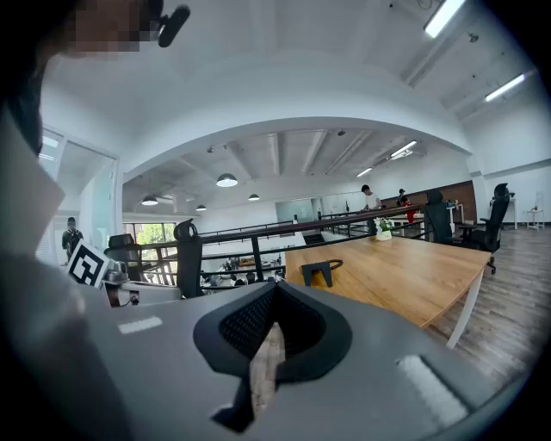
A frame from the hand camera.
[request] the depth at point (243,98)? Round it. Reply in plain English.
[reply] Measured from the camera, point (243,98) is 1.2 metres away.
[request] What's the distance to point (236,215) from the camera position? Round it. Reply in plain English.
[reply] From the viewpoint of this photo, point (236,215) is 6.2 metres away.
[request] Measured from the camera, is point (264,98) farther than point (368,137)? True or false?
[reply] false
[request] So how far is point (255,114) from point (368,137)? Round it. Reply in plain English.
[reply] The 3D distance between point (255,114) and point (368,137) comes to 3.8 metres.
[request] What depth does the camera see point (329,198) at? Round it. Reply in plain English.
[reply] Point (329,198) has a depth from the camera of 6.0 metres.
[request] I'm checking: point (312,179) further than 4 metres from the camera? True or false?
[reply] true
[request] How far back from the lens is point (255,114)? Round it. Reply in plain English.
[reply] The camera is separated from point (255,114) by 1.2 metres.
